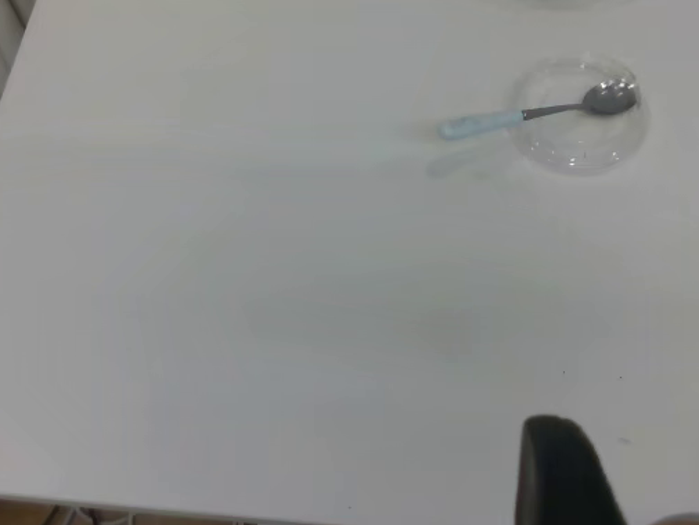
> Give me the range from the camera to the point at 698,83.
56.4 centimetres
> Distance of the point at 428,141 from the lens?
55.5 centimetres
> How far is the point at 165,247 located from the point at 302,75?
15.5 centimetres
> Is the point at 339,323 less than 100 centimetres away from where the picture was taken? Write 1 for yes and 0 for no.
1
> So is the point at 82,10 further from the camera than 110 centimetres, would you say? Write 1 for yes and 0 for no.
0
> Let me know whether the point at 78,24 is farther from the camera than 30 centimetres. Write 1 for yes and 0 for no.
1
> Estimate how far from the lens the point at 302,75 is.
58.5 centimetres
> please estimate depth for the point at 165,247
52.8 centimetres
